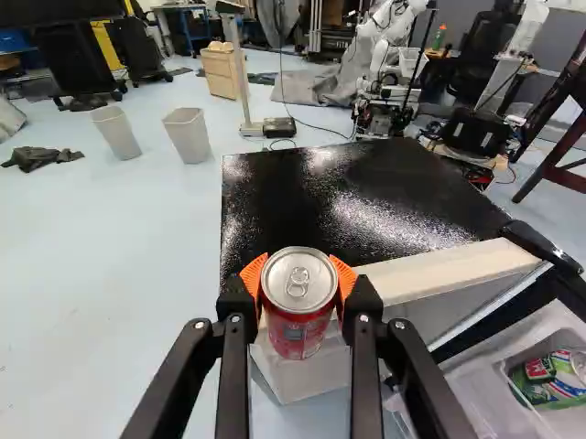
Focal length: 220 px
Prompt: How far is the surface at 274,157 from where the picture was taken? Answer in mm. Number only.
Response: 490

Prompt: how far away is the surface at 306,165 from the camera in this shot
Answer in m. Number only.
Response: 0.466

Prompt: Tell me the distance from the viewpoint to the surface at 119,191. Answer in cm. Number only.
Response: 169.7

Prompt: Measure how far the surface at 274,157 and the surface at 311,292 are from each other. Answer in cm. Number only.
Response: 39.8

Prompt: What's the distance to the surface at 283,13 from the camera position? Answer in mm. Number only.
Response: 5670

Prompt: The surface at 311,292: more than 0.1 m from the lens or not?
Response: Yep.

